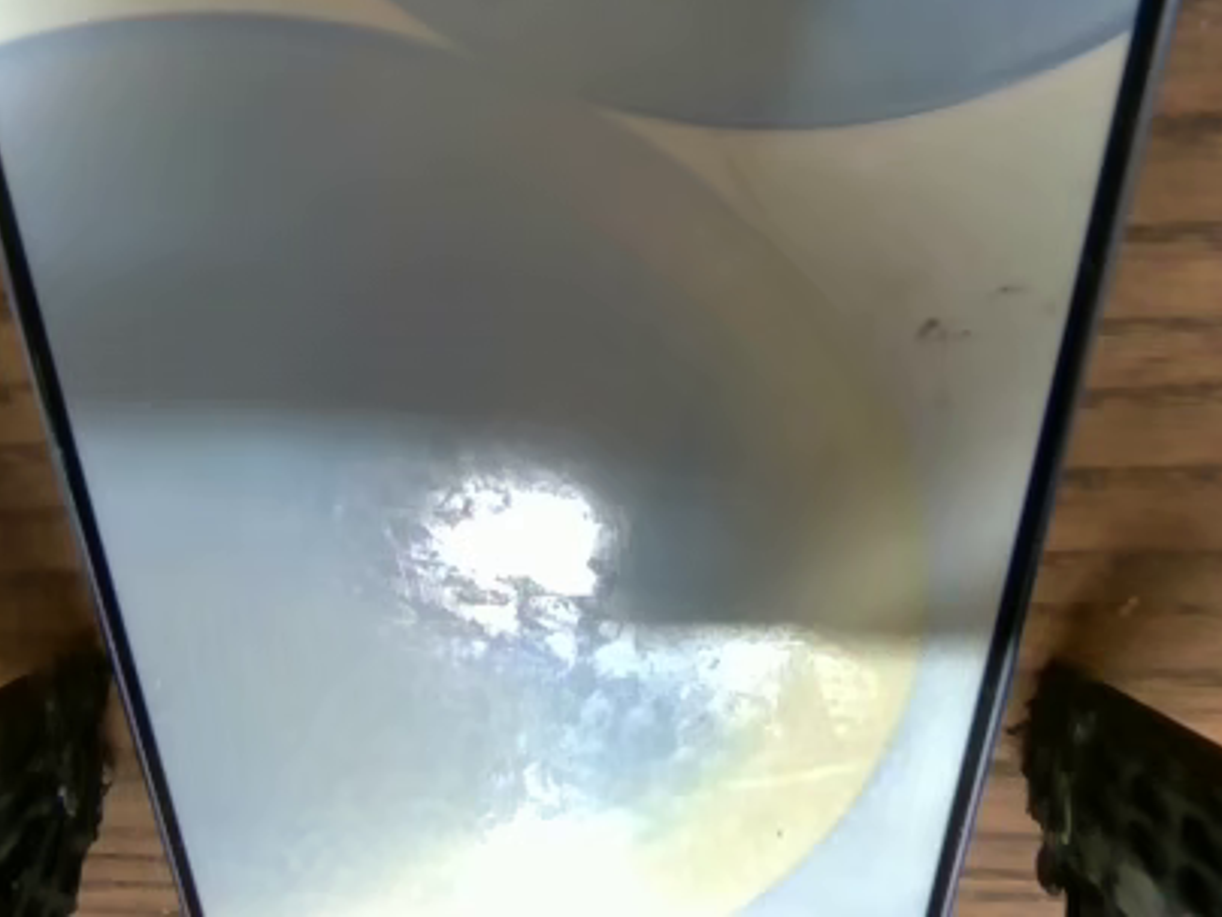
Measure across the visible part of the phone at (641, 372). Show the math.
Actual span ≈ 8.4 cm
Edges: (34, 372), (1078, 372)
Span in pixels = 1078 − 34 = 1044 px
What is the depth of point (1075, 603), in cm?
8.9
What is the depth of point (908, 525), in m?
0.08
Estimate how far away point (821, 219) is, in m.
0.07
